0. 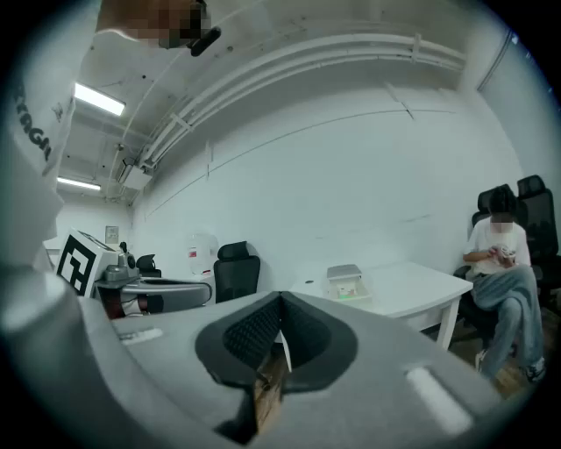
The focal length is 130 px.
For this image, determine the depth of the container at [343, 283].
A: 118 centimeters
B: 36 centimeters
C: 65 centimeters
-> C
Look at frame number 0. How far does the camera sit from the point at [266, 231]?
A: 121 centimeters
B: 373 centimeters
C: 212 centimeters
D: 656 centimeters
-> A
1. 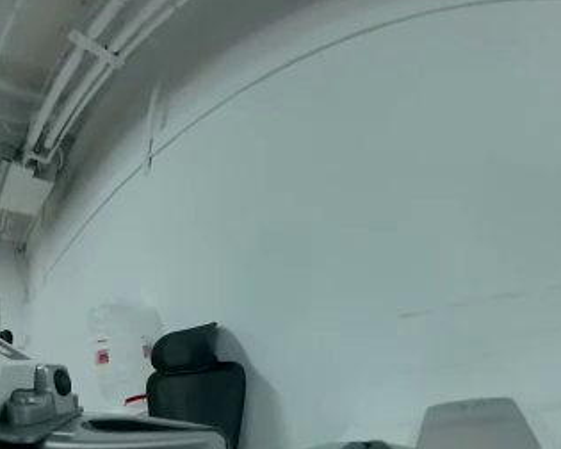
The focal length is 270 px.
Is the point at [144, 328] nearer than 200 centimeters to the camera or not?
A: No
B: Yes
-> B
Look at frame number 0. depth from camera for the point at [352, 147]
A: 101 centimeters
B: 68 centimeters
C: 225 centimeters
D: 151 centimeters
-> A
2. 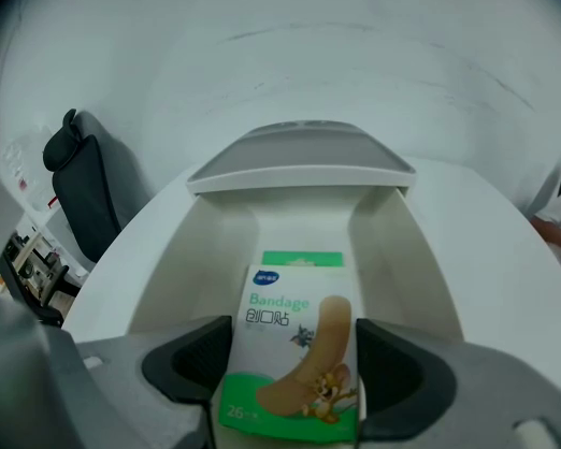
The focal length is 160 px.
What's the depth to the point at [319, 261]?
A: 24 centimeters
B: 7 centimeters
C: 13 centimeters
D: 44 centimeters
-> C
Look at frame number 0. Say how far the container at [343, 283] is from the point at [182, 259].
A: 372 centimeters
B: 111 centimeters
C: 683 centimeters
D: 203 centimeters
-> D
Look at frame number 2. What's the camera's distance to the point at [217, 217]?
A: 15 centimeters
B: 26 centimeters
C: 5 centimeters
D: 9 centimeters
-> A
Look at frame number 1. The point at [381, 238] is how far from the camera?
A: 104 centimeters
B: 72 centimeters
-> B
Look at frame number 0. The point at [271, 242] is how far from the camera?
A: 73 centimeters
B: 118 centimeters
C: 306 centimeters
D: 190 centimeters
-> B
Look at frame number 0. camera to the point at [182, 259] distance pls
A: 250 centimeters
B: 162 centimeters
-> B
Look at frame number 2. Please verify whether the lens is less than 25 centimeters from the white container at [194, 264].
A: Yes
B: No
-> A
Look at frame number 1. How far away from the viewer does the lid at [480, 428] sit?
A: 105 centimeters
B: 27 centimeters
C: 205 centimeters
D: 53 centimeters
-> B
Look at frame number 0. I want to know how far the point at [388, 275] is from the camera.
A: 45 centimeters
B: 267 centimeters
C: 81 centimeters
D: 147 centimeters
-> C
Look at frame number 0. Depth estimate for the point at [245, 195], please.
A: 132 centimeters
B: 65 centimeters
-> A
